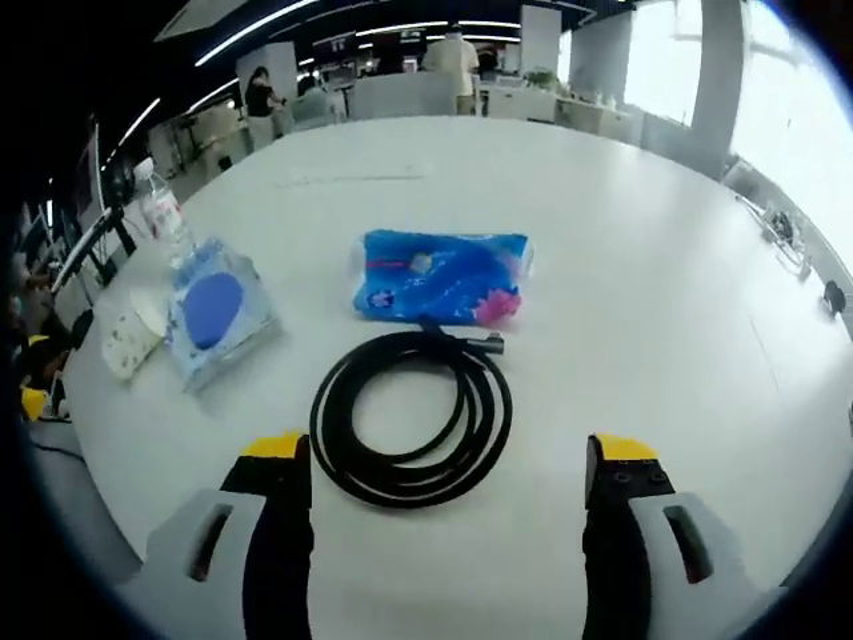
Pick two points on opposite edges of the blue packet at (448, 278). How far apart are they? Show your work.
Actual size ≈ 12.2 cm
Edge pixels: (364, 275), (517, 281)
Apparent size = √((517 − 364)² + (281 − 275)²) = 153 px
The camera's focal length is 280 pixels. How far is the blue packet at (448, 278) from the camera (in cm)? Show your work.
Depth = focal length × actual size / apparent size = 280 × 12.2 / 153 = 22.3 cm
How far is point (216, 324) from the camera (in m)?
0.20
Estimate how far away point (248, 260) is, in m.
0.25
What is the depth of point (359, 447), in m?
0.14
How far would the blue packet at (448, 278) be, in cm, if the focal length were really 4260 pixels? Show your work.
Depth = focal length × actual size / apparent size = 4260 × 12.2 / 153 = 339.7 cm
